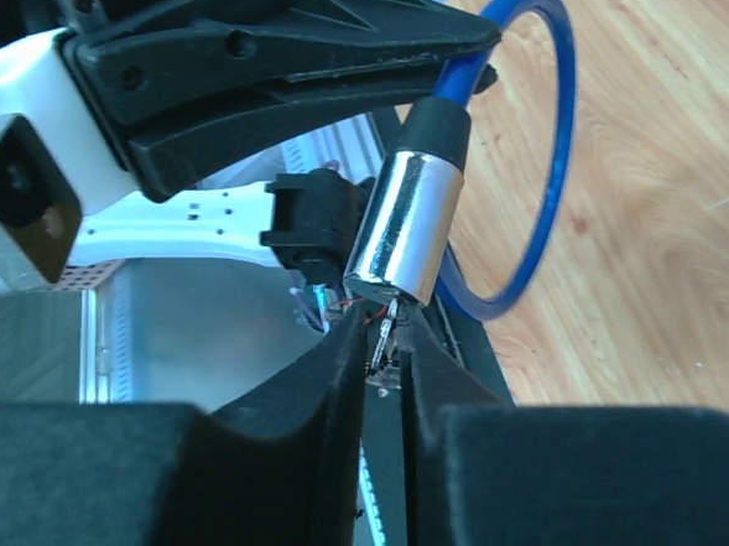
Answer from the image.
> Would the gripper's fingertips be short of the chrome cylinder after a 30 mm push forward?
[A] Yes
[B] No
[B]
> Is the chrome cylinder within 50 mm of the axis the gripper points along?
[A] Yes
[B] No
[A]
